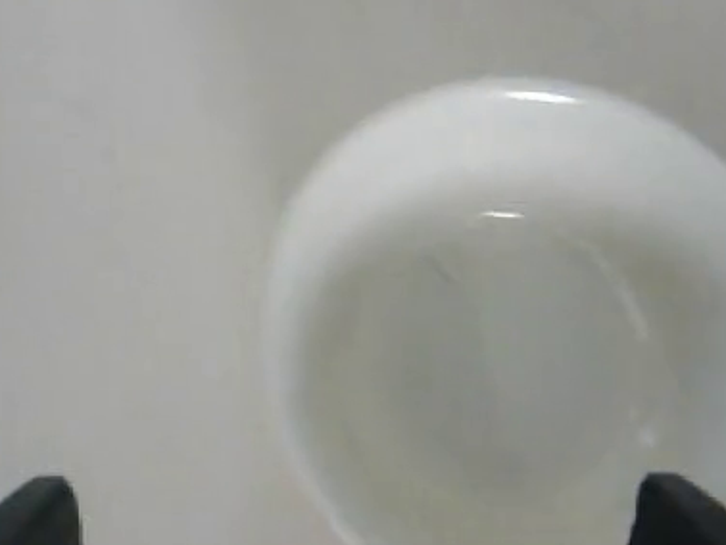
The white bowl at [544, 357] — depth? 265 millimeters.
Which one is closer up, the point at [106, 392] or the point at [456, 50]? The point at [106, 392].
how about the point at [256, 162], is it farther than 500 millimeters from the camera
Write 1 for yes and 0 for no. 0
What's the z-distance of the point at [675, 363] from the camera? 268 millimeters.
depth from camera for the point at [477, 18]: 299 millimeters.
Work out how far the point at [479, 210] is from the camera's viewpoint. 274 millimeters.
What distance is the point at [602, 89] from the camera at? 295 millimeters.
